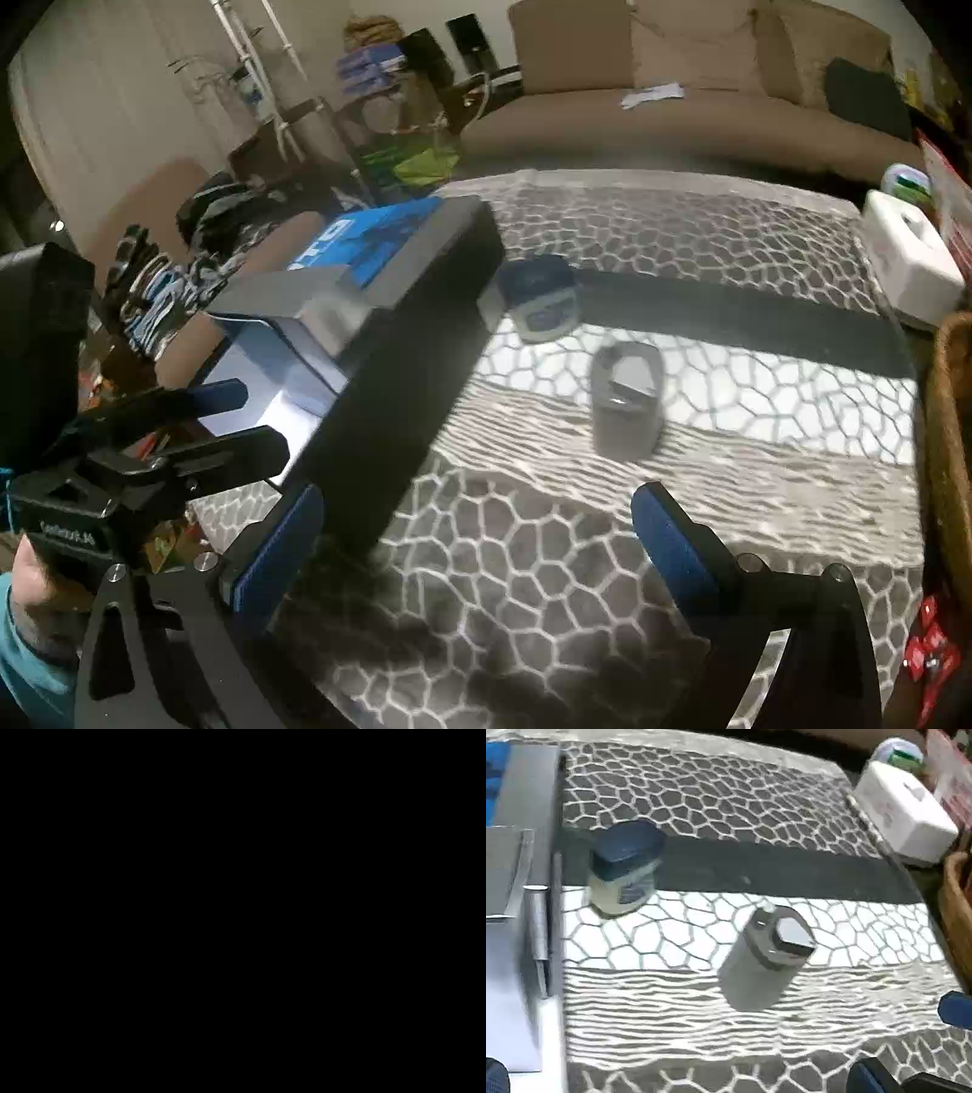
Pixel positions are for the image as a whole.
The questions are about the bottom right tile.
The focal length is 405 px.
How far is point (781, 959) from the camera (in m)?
0.29
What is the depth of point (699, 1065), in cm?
30.0
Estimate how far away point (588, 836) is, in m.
0.43
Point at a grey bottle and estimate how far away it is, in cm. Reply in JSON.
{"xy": [765, 955], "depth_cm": 28.8}
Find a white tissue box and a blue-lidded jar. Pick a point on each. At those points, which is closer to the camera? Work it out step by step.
White tissue box: pixel (903, 818), depth ≈ 51.0 cm
Blue-lidded jar: pixel (628, 867), depth ≈ 32.5 cm
Compare the depths: 32.5 < 51.0
Closer: blue-lidded jar
